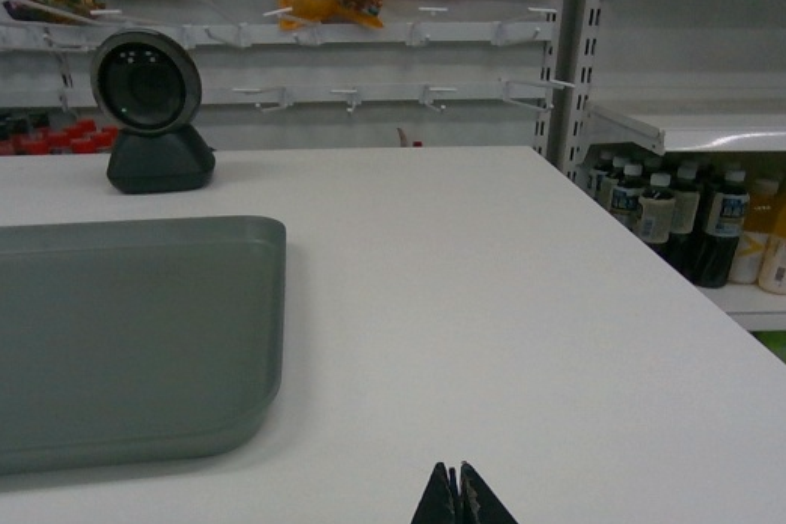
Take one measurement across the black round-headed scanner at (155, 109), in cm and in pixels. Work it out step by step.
True size ≈ 7.7 cm
Opposite edges: (112, 117), (198, 102)
Size in pixels = sqrt((198 - 112)^2 + (117 - 102)^2) = 87 px
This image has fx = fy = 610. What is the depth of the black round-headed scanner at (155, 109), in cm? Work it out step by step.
Depth = focal length * true size / size in pixels = 610 * 7.7 / 87 = 54.0 cm
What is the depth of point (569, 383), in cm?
29.8
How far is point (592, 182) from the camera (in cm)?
127.4
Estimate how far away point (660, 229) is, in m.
1.066
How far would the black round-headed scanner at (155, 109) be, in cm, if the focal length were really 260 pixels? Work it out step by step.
Depth = focal length * true size / size in pixels = 260 * 7.7 / 87 = 23.0 cm
